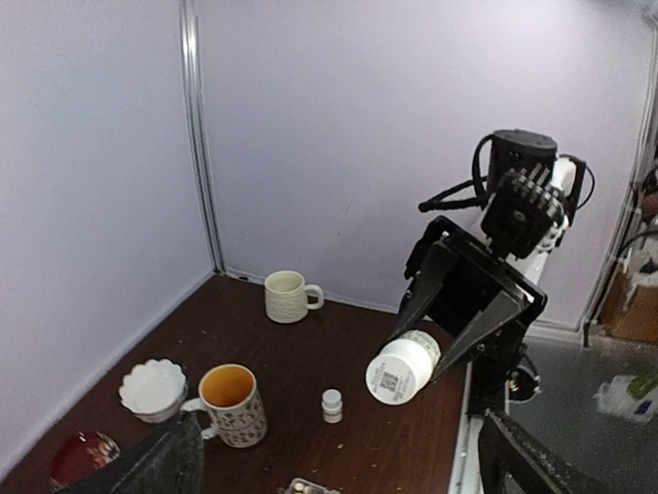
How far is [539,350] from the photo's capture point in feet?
2.16

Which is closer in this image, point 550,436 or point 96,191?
point 550,436

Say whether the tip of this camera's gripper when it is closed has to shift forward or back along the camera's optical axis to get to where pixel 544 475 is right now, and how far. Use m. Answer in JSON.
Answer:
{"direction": "back", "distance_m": 0.035}

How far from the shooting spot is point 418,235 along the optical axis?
0.76 m

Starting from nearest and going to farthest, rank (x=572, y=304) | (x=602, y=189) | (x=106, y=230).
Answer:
(x=602, y=189), (x=106, y=230), (x=572, y=304)

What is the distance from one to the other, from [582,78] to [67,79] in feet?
3.21

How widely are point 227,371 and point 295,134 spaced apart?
20.85 inches

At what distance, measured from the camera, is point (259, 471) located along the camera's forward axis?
18.06 inches

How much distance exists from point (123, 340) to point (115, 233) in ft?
0.82

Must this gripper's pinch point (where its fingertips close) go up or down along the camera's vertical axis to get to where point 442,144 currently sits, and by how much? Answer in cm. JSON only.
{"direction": "up", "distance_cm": 28.0}

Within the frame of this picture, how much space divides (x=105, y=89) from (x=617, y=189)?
107.3 centimetres

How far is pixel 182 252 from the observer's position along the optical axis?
86.8 cm

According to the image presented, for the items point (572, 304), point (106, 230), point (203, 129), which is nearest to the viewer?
point (106, 230)

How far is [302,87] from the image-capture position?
70.1 cm

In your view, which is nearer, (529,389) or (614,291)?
(529,389)

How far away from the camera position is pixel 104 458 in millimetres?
430

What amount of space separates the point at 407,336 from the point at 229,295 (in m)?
0.77

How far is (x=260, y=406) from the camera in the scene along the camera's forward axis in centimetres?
49.2

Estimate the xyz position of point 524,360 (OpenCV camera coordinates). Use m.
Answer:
(0.394, 0.219, 0.638)

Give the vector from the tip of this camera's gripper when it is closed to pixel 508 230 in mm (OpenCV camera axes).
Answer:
(94, -68, 85)

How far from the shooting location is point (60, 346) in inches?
20.68

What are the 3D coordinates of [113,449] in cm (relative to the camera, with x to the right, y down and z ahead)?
(-38.6, 33.0, 44.6)

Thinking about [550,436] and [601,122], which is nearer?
[550,436]

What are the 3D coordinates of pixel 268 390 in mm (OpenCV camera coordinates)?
(-130, 250, 607)

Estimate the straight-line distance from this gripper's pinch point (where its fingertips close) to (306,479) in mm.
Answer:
458

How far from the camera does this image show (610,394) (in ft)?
1.58

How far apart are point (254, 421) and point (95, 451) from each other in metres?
0.32
